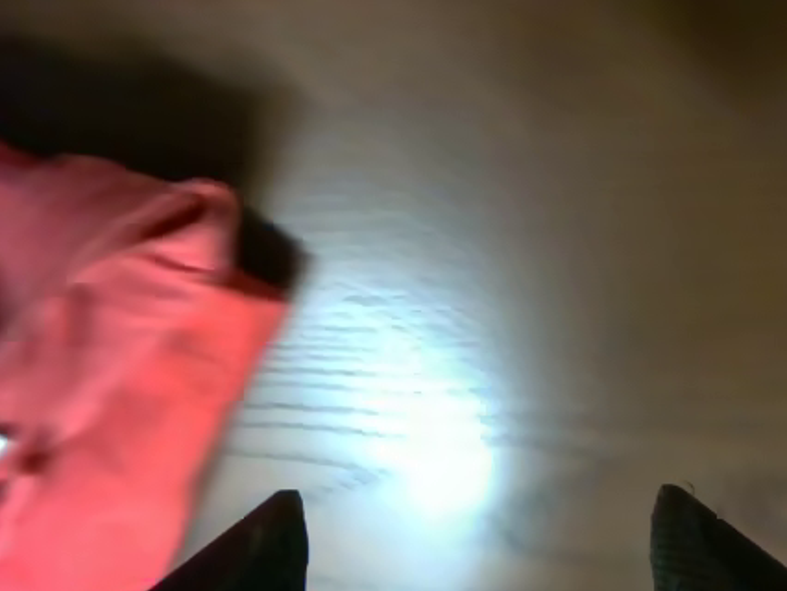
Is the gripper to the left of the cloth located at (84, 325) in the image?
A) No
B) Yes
A) No
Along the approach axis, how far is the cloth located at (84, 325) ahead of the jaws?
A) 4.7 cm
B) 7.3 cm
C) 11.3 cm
B) 7.3 cm
